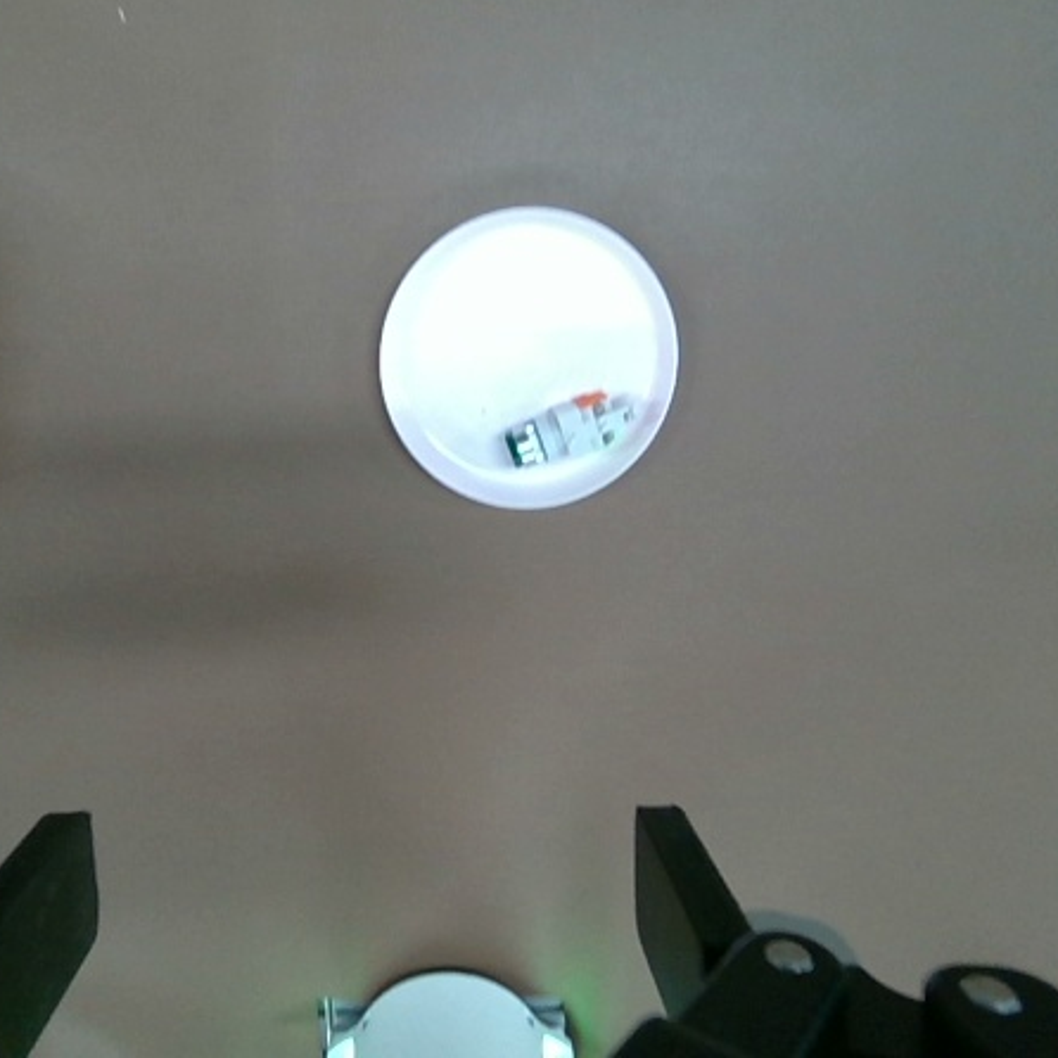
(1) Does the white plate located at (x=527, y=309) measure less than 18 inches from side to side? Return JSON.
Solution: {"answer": true}
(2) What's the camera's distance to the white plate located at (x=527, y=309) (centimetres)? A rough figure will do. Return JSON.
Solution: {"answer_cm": 57}
